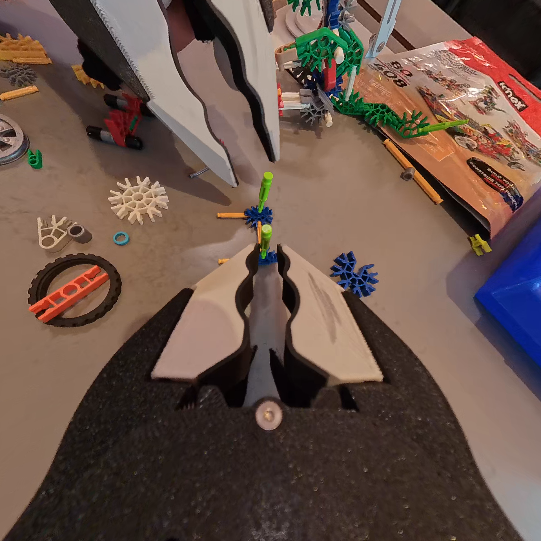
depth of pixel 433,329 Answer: The camera is separated from pixel 433,329 by 17.9 cm.
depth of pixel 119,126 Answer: The camera is separated from pixel 119,126 by 16.9 cm.
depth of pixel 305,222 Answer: The camera is separated from pixel 305,222 by 19.1 cm.
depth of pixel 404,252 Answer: The camera is separated from pixel 404,252 by 20.0 cm.
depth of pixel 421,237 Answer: The camera is separated from pixel 421,237 by 21.0 cm.
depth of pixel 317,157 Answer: The camera is separated from pixel 317,157 by 21.9 cm.
